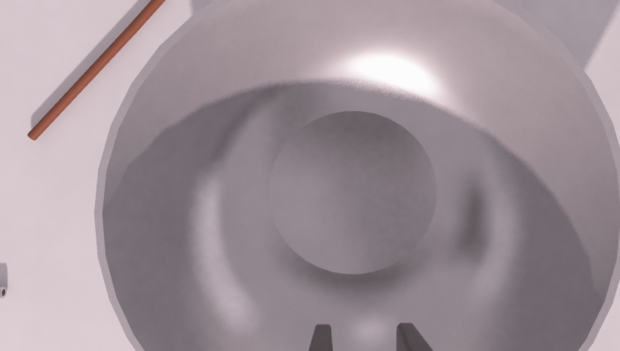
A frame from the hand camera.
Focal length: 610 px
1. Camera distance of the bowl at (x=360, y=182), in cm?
The camera is 28.1 centimeters from the bowl at (x=360, y=182).
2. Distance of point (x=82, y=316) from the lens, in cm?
30.5 centimeters or so.
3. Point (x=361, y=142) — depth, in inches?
Depth: 10.9 inches.
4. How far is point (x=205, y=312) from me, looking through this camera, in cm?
The depth is 26.7 centimeters.
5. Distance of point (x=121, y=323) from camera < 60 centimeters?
yes
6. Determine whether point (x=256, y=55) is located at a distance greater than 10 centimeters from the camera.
yes
